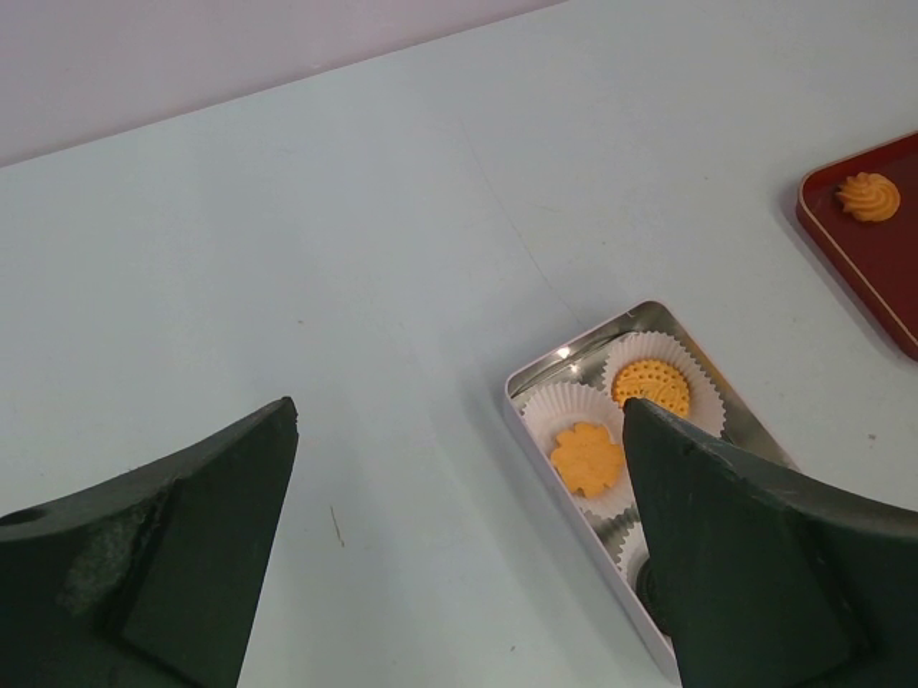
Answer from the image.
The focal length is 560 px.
> What's the actual width across the flower-shaped cookie at (588, 459)?
3.8 cm
> Which would the camera see as farther away: the swirl cookie at (868, 197) or the flower-shaped cookie at (588, 459)?
the swirl cookie
> I'd like the distance from the camera to the dotted cookie at (650, 384).
35.1 cm
